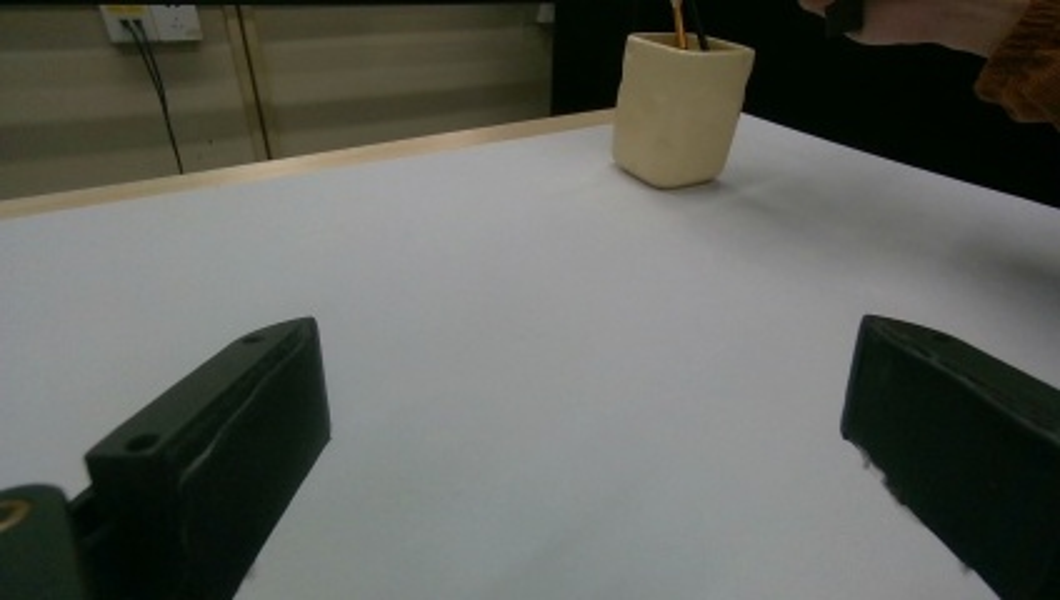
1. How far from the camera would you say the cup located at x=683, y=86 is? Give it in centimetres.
40.9 cm
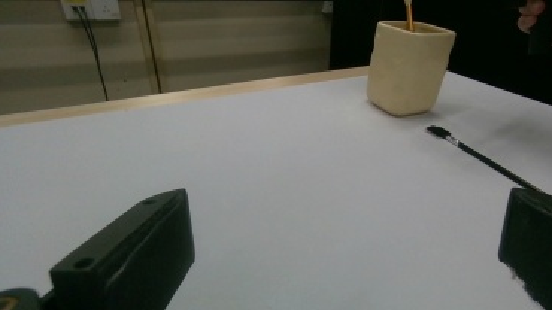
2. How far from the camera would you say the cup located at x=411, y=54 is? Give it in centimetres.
40.2 cm
